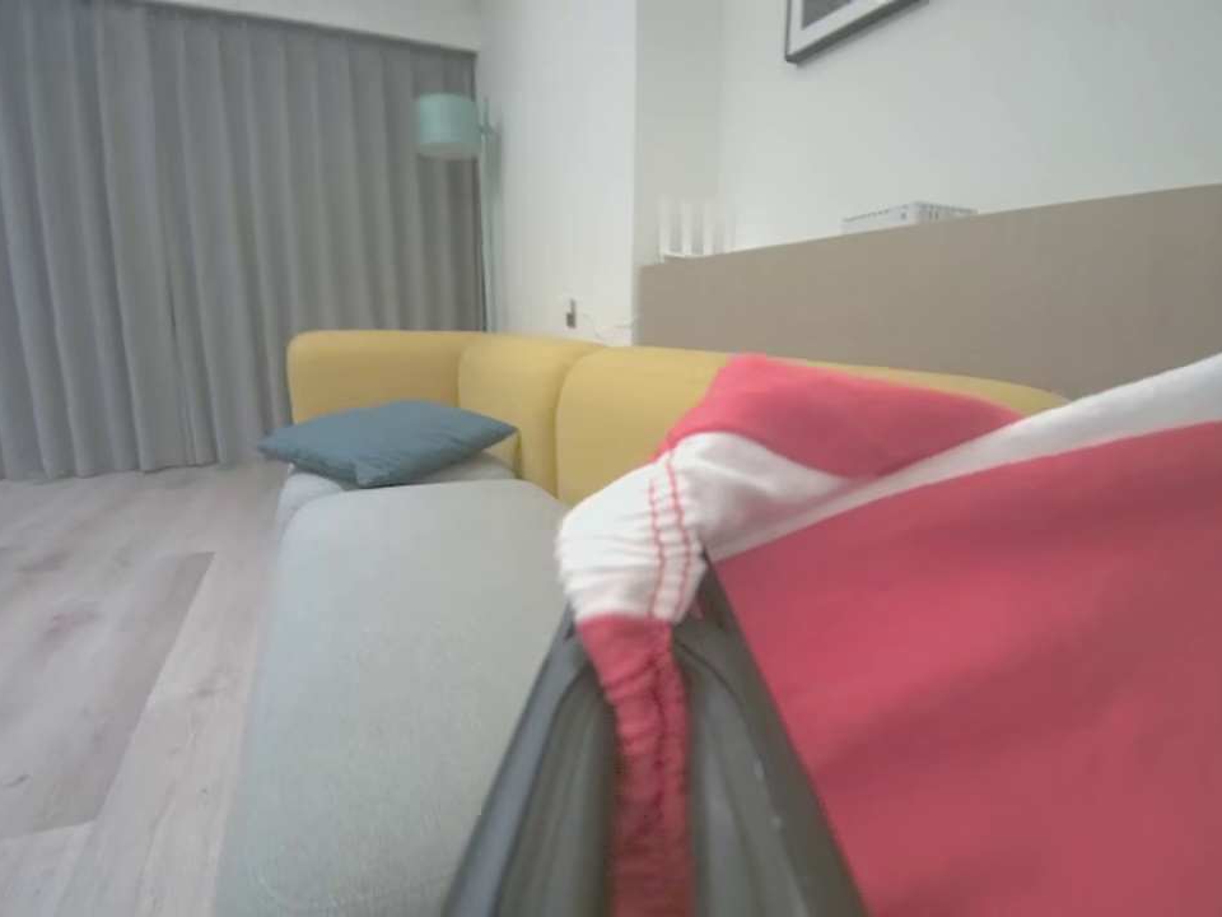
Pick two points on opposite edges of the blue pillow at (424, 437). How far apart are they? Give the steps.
Real size ≈ 52.5 cm
Endpoints: (292, 462), (504, 423)
Size in pixels = √((504 − 292)² + (462 − 423)²) = 216 px
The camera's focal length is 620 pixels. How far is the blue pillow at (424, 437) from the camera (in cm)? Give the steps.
Depth = focal length × real size / size in pixels = 620 × 52.5 / 216 = 150.7 cm
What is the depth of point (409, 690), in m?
0.626
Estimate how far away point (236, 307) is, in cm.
298.0
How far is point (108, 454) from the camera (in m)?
2.849
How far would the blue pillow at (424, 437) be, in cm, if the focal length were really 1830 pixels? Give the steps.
Depth = focal length × real size / size in pixels = 1830 × 52.5 / 216 = 444.8 cm
